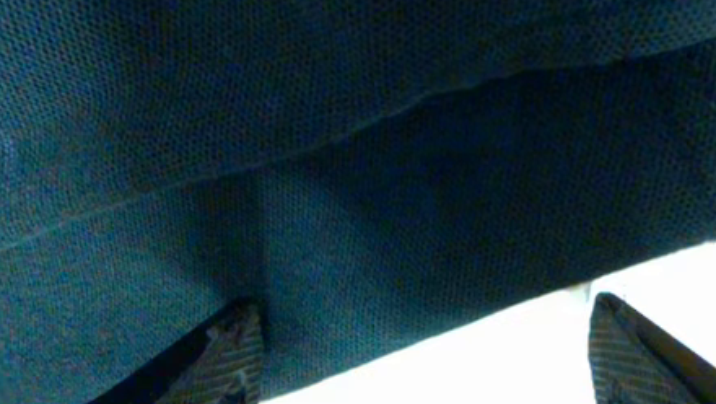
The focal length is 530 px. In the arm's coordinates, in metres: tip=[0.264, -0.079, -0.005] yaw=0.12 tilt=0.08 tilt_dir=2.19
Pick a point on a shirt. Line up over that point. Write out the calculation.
Shirt: pixel (313, 100)
Where the gripper would land: (420, 339)
Error right in the image: about -0.017 m
Error up in the image: about 0.044 m
Image right, in the arm's axes = (cos(yaw), sin(yaw)) = (cos(0.12), sin(0.12)) = (0.993, 0.120)
Image up, in the arm's axes = (-sin(yaw), cos(yaw)) = (-0.120, 0.993)
Move = error right * image right + error up * image up = -0.017 * (0.993, 0.120) + 0.044 * (-0.120, 0.993) = (-0.022, 0.042) m
Target = tip + move = (0.264, -0.079) + (-0.022, 0.042) = (0.242, -0.037) m
Length of the move = sqrt((-0.022)^2 + 0.042^2) = 0.047 m
Lined up already (within 0.02 m)? 0.047 >= 0.02, so no
